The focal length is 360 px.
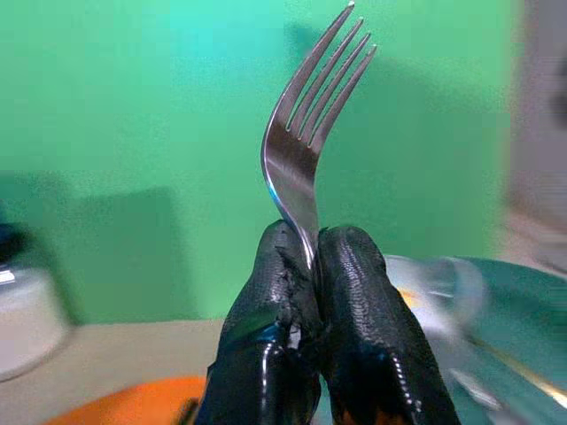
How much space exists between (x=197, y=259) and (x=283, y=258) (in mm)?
386

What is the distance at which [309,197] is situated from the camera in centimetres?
10.2

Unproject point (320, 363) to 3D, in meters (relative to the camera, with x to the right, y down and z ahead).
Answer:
(0.007, 0.028, 0.066)

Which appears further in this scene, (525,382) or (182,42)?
(182,42)

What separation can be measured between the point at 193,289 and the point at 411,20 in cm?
38.6

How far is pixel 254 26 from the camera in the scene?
14.33 inches

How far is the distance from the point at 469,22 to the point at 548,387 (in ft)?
1.045

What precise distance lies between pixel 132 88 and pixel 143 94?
0.014 metres

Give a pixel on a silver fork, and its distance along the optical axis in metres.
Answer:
(306, 150), 0.113 metres

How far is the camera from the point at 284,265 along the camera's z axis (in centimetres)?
7.4

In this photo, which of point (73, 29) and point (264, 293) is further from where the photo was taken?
point (73, 29)

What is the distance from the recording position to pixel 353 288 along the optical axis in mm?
68

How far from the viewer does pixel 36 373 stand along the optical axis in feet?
1.371

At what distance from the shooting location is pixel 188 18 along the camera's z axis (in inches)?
14.46

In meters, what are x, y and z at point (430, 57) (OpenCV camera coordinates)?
(0.147, -0.153, 0.359)

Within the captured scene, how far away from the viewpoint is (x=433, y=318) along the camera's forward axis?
0.237 m

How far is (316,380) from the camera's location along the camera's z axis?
0.217 feet
